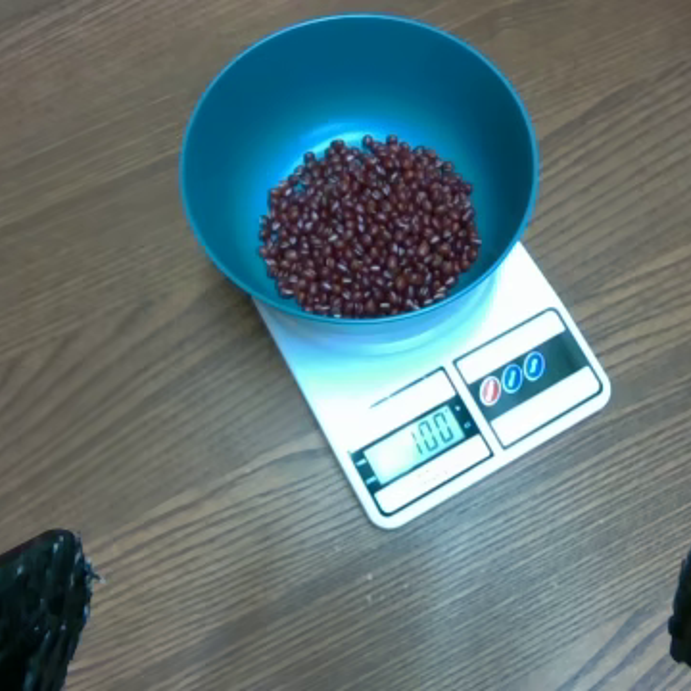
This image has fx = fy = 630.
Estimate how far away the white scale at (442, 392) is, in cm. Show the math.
Physical size ≈ 15.1 cm
Opposite edges: (319, 421), (553, 292)
Size in pixels = √((553 - 319)² + (421 - 292)²) = 267 px
Depth = focal length · physical size / size in pixels = 630 · 15.1 / 267 = 35.6 cm
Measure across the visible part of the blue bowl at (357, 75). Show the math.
Physical size ≈ 16.7 cm
Opposite edges: (181, 170), (536, 170)
Size in pixels = 536 - 181 = 355 px
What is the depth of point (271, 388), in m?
0.362
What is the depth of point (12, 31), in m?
0.445
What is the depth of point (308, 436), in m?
0.353
